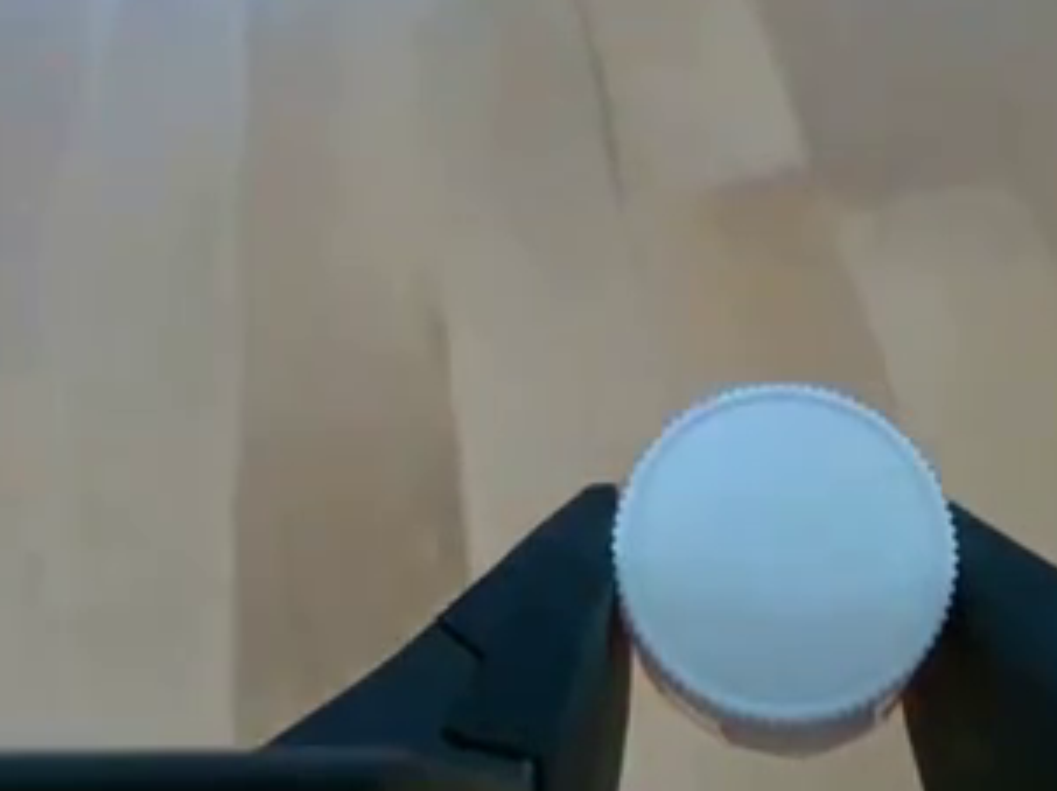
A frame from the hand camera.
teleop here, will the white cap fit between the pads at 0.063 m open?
yes

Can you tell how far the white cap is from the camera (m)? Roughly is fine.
0.09

